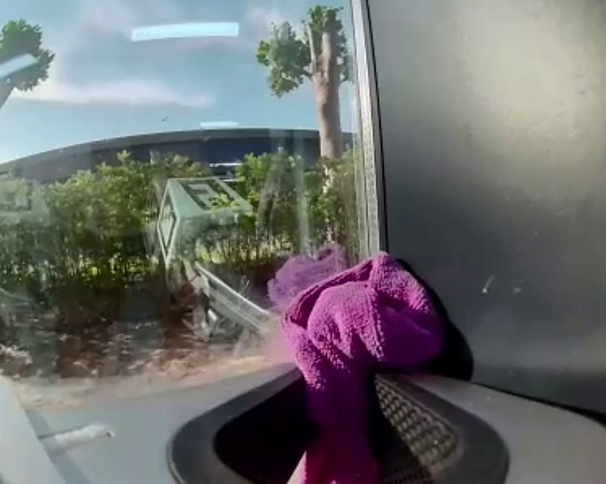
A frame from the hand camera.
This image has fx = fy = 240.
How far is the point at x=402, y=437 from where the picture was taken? 7.1 centimetres
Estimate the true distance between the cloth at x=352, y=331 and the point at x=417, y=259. 4.0 centimetres
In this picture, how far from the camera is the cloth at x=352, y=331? 9.1 centimetres
